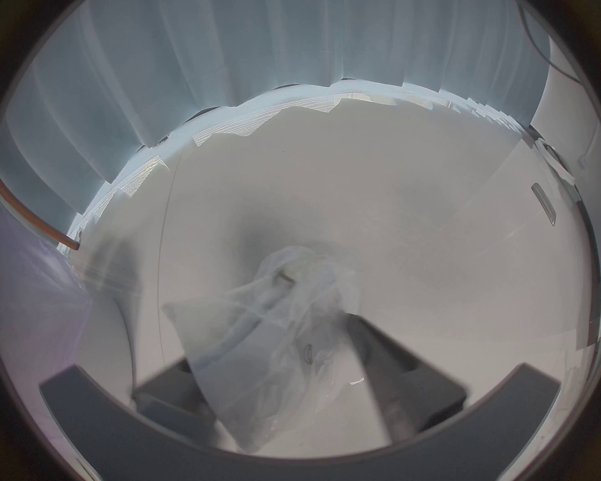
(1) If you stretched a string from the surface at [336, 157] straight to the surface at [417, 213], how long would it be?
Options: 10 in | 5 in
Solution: 5 in
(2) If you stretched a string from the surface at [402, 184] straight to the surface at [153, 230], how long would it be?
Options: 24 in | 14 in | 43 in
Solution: 14 in
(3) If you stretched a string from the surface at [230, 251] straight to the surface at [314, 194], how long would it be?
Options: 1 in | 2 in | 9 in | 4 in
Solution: 4 in
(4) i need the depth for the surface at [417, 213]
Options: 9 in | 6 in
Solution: 6 in
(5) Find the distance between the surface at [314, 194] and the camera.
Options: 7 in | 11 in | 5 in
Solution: 7 in
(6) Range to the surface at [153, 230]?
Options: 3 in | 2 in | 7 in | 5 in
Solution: 7 in
